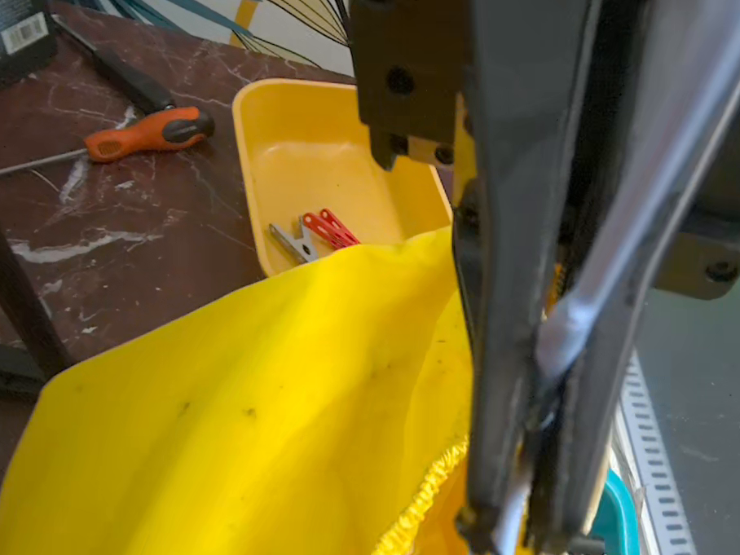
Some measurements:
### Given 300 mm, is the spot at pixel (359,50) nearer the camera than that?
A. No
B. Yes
B

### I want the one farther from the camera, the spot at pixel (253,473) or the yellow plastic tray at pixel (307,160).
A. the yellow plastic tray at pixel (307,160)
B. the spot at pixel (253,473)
A

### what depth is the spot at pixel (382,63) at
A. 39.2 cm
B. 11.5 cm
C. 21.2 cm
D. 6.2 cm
B

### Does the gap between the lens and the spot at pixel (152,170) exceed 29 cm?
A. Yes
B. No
A

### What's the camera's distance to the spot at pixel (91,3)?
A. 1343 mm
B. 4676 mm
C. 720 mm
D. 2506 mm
C

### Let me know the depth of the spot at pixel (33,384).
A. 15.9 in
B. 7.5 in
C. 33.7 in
A

